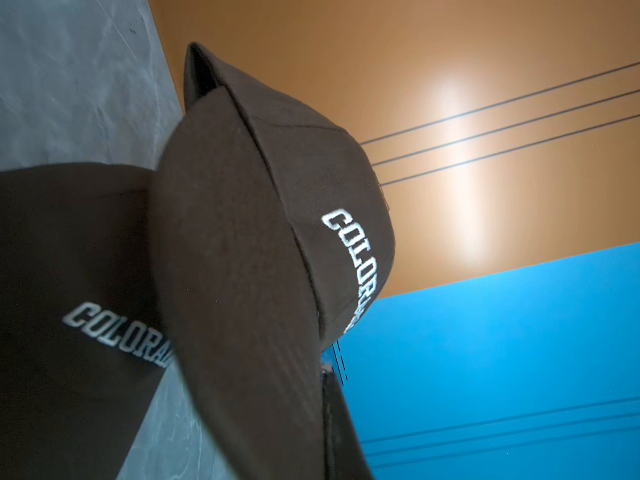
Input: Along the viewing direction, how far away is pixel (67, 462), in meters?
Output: About 0.171 meters.
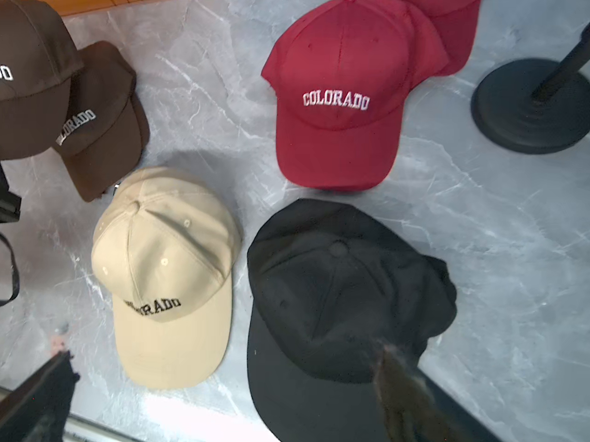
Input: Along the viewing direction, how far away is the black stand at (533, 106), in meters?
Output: About 0.418 meters.
